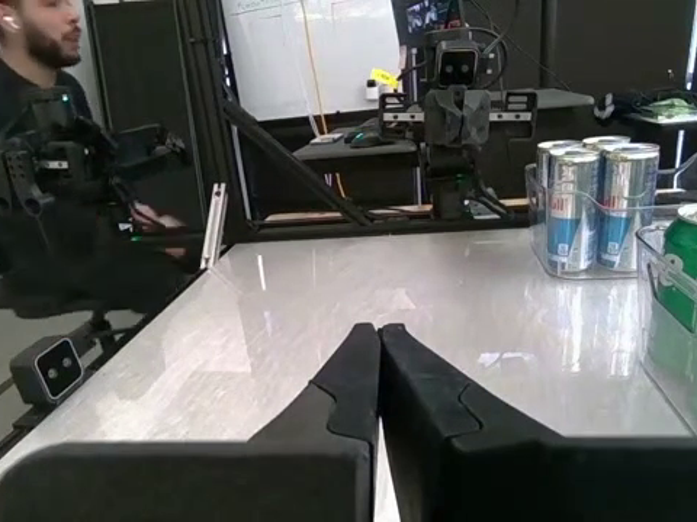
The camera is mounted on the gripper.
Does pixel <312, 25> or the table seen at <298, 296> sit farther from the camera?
Pixel <312, 25> is more distant.
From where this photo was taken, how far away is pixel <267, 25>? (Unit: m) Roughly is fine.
The depth is 3.37m.
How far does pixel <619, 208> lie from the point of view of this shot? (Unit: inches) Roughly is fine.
Looks like 21in.
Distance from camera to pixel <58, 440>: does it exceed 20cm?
Yes.
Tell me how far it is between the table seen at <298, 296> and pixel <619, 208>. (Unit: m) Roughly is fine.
0.39m or so.
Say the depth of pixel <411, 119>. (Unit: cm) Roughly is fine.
59cm from the camera.
